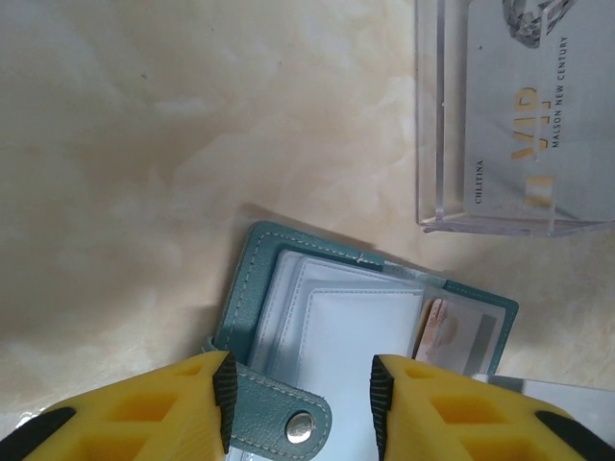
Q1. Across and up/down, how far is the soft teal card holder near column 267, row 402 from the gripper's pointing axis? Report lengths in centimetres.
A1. left: 1.1 / down: 2.1

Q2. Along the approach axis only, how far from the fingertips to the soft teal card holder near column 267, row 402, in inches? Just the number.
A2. 0.3

